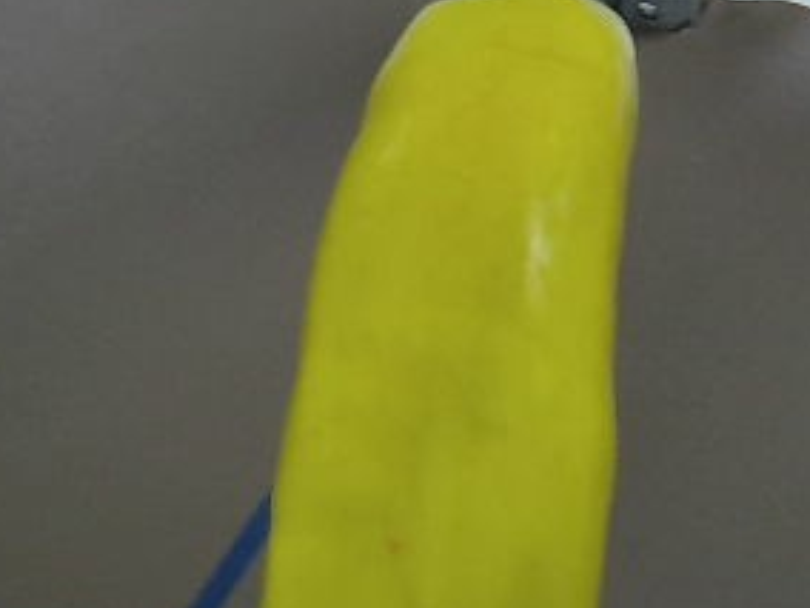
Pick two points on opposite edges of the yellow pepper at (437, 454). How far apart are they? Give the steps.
Actual size ~ 3.4 cm
Edge pixels: (287, 441), (611, 471)
Size in pixels = sqrt((611 - 287)**2 + (471 - 441)**2) = 325 px
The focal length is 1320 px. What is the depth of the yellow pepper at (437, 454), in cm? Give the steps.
Depth = focal length * actual size / size in pixels = 1320 * 3.4 / 325 = 13.8 cm
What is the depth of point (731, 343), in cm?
48.2
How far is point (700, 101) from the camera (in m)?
0.549
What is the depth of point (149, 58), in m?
0.626
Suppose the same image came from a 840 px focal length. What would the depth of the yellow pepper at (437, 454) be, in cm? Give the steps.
Depth = focal length * actual size / size in pixels = 840 * 3.4 / 325 = 8.8 cm
